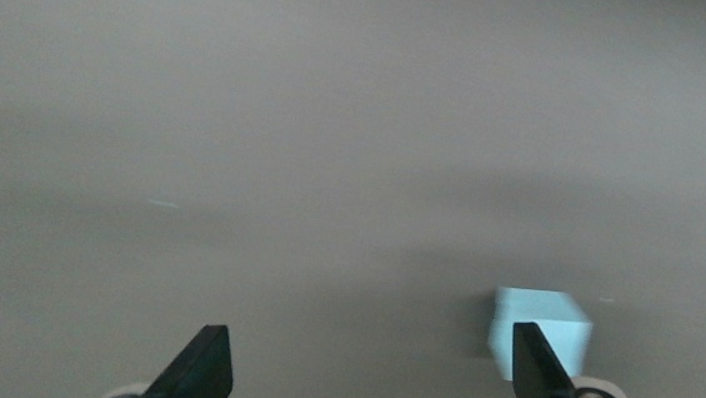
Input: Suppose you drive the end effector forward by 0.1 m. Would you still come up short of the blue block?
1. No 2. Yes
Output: 2
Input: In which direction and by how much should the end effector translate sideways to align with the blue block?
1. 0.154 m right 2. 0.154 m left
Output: 1
